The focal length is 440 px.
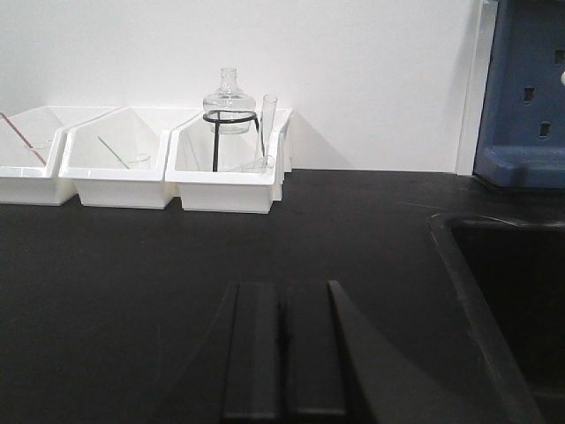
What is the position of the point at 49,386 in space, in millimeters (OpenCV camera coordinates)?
(-177, 144, 334)

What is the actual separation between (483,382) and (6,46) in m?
0.891

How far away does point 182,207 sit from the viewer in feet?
2.087

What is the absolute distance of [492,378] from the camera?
33.0cm

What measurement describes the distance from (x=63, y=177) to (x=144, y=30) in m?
0.299

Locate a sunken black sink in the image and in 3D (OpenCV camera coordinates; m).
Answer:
[503, 291], at (0.296, 0.126, 0.586)

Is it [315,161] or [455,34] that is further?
[315,161]

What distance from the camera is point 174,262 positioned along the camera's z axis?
0.501 meters

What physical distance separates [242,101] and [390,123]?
0.906ft

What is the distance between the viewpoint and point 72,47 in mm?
773

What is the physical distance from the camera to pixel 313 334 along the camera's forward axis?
9.3 centimetres

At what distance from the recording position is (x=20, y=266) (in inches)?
19.66

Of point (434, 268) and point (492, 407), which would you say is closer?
point (492, 407)

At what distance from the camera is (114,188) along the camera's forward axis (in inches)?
24.91

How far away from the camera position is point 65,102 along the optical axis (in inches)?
32.06

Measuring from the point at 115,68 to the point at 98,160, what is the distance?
0.663ft

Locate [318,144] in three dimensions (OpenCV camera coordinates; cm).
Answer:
(6.6, -9.7, 78.5)

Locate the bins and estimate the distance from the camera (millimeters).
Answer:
(221, 163), 638 millimeters

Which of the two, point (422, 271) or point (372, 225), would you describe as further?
point (372, 225)
